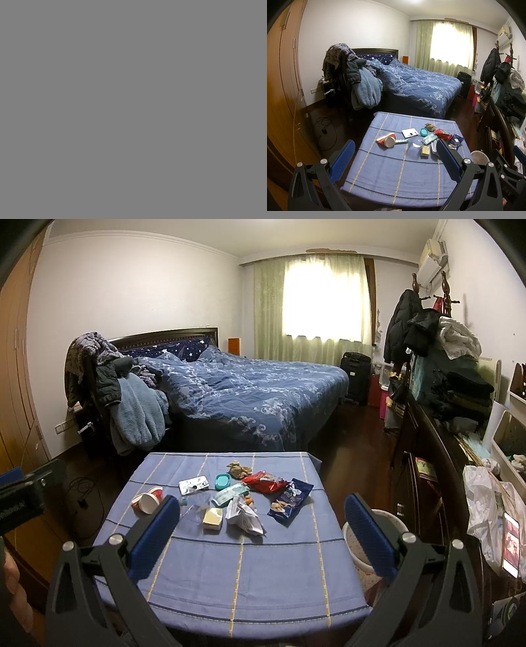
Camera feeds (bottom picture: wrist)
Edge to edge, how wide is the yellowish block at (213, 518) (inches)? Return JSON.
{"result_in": 1.7}
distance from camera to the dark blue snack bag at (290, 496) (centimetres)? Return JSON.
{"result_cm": 48.2}
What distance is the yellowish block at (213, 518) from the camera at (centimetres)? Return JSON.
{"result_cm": 39.9}
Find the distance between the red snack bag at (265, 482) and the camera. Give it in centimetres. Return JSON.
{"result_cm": 49.9}
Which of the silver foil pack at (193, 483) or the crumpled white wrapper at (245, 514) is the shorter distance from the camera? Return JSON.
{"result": "crumpled white wrapper"}
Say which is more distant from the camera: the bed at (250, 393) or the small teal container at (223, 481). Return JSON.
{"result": "bed"}
